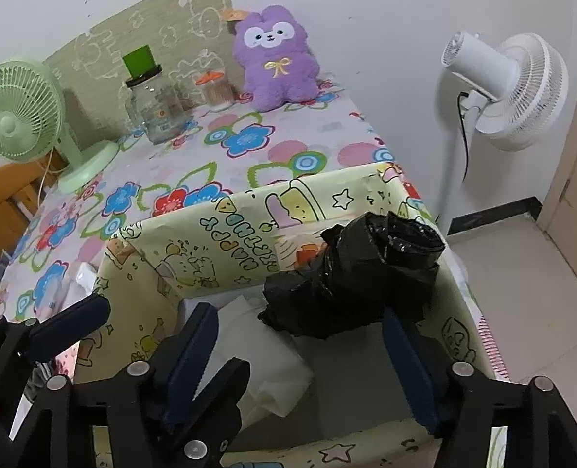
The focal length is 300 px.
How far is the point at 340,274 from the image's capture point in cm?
12.1

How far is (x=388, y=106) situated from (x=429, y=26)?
0.765ft

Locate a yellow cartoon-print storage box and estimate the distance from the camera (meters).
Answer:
(224, 240), 0.194 meters

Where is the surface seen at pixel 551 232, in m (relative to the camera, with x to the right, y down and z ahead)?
(1.101, -0.005, 0.894)

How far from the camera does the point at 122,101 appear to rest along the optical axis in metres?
0.56

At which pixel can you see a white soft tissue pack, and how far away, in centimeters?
(263,351), 15.0 centimeters

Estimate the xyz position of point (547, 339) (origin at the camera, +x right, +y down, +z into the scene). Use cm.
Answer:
(87.9, 36.4, 68.6)

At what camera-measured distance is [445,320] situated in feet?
0.36

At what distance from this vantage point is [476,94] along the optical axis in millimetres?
477

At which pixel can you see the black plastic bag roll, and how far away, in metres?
(356, 274), 0.114 metres

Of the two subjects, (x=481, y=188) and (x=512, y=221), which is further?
(x=512, y=221)

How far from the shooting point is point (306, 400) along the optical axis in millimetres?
172

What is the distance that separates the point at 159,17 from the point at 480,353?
68.9 centimetres

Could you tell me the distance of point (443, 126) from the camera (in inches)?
27.69

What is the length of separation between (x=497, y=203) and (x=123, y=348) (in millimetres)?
1255

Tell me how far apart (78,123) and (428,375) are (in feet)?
2.67

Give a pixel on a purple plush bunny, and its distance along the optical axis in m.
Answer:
(278, 60), 0.445 m

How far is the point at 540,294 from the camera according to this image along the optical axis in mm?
796

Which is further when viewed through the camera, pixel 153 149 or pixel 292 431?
pixel 153 149

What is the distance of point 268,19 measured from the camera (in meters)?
0.45

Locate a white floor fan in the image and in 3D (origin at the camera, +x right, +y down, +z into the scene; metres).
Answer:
(501,89), at (0.424, -0.290, 0.434)
